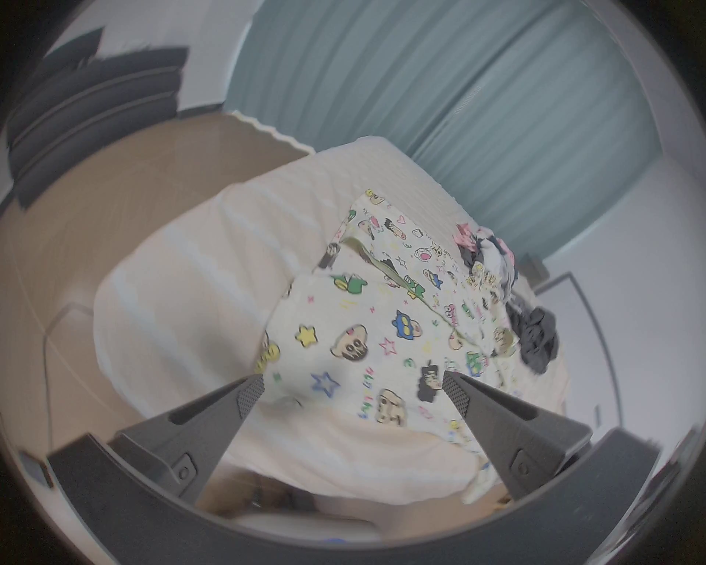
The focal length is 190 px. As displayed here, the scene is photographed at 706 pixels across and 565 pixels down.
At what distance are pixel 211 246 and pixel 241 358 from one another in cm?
12.2

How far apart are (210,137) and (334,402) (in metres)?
1.598

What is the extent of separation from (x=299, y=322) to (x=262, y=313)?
37 mm

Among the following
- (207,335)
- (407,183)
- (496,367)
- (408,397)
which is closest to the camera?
(207,335)

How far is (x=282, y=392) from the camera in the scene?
0.141 metres

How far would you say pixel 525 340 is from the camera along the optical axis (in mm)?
532

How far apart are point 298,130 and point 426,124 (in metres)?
0.976

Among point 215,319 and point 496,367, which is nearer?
point 215,319

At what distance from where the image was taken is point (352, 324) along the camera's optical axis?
210mm

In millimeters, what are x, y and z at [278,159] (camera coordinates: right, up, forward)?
(-510, 846, 1121)

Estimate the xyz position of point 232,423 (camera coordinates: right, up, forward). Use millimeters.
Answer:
(-54, -64, 65)

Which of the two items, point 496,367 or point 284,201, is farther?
point 496,367

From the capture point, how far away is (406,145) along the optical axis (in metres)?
1.171

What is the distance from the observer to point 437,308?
32.8cm

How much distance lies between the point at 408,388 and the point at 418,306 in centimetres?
13.1

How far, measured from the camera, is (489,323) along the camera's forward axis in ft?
1.438

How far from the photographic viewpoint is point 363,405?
0.169 m

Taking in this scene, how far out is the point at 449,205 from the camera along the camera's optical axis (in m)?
0.932

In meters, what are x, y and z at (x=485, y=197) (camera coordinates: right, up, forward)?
(1.069, 0.685, 1.271)

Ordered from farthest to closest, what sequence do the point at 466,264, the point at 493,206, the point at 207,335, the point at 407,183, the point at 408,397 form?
the point at 493,206 > the point at 407,183 > the point at 466,264 > the point at 408,397 > the point at 207,335

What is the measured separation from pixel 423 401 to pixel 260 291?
9.14 inches

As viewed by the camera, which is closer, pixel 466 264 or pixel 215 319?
pixel 215 319

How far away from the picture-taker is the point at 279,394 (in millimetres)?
139
